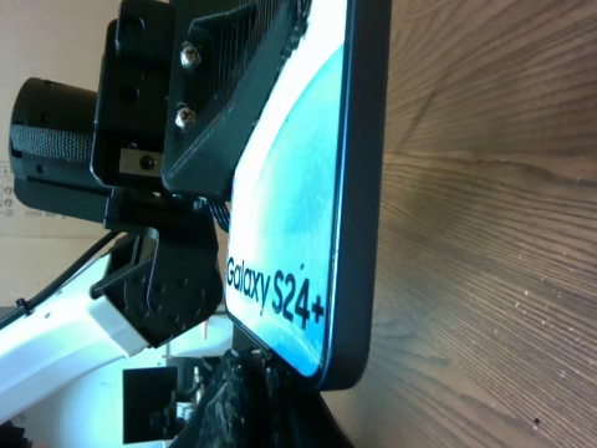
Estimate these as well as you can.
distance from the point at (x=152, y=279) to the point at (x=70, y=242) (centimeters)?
It's about 72 cm.
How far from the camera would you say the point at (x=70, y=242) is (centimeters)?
It's 83 cm away.
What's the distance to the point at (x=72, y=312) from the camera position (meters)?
About 0.24 m from the camera.
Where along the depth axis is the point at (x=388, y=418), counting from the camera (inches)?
About 16 in.
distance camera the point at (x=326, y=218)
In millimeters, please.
Looks like 65 mm.
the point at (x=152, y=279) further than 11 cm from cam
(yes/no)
Yes
